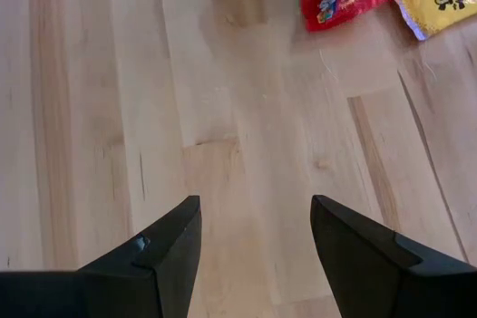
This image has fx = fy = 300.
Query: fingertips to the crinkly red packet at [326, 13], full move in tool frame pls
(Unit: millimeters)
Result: To touch the crinkly red packet at [326, 13], the robot must shift its gripper 62mm right, 84mm up and 163mm forward.
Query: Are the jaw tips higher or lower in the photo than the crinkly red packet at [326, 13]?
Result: The jaw tips are lower in the photo.
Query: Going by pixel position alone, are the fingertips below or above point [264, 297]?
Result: In the 2D image, the fingertips are above point [264, 297].
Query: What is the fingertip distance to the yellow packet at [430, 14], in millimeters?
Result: From the end effector fingertips to the yellow packet at [430, 14] it is 222mm.
